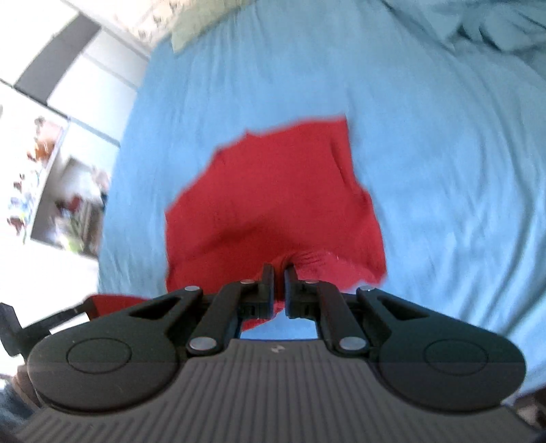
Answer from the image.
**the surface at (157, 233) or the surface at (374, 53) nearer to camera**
the surface at (374, 53)

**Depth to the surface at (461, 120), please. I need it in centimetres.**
33.1 centimeters

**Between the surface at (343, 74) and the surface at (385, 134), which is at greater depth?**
the surface at (343, 74)

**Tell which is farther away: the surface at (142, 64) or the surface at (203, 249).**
the surface at (142, 64)

